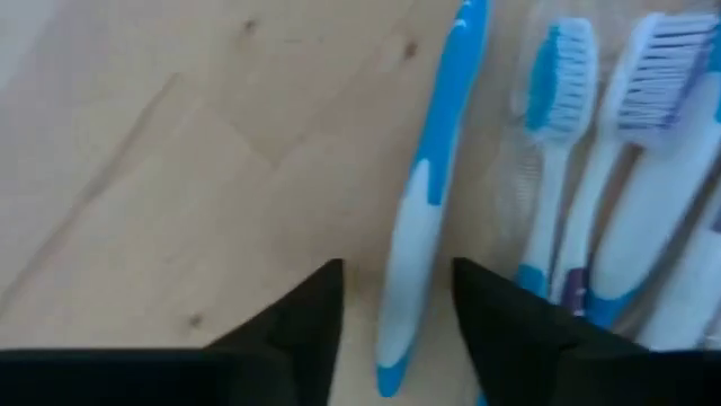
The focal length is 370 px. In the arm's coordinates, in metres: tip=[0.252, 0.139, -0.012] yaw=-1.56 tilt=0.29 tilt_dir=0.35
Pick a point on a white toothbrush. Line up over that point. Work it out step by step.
White toothbrush: at (690, 297)
Spot straight below the gripper: (397, 270)
Error right in the image ≈ 0.072 m
Error up in the image ≈ -0.002 m
Image right, in the arm's axes = (cos(yaw), sin(yaw)) = (cos(-1.56), sin(-1.56)) = (0.011, -1.000)
Image up, in the arm's axes = (-sin(yaw), cos(yaw)) = (1.000, 0.011)
Move = error right × image right + error up × image up = 0.072 × (0.011, -1.000) + (-0.002) × (1.000, 0.011) = (-0.001, -0.072) m
New position = tip + move = (0.252, 0.139) + (-0.001, -0.072) = (0.251, 0.067) m
Distance to move = √((-0.001)² + (-0.072)²) = 0.072 m
Lined up already (within 0.02 m)? 0.072 ≥ 0.02, so no
